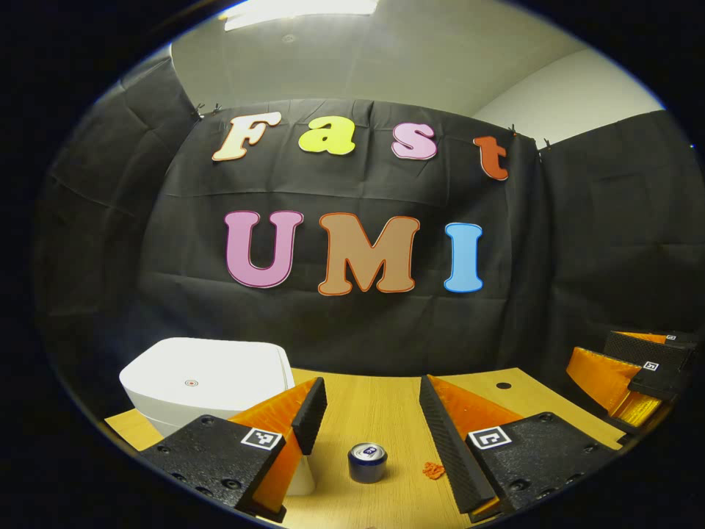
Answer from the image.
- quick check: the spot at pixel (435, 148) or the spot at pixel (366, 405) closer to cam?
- Looks like the spot at pixel (366, 405).
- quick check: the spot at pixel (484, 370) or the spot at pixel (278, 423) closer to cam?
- Looks like the spot at pixel (278, 423).
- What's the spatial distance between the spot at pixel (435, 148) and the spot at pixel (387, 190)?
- Around 30.3 cm, point to point.
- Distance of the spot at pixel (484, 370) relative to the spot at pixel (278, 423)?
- Best guess: 89.0 cm.
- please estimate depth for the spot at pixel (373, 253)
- Roughly 72.3 cm from the viewpoint.
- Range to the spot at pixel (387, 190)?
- The spot at pixel (387, 190) sits about 74.3 cm away.
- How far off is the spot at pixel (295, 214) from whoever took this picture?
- I'd estimate 73.1 cm.
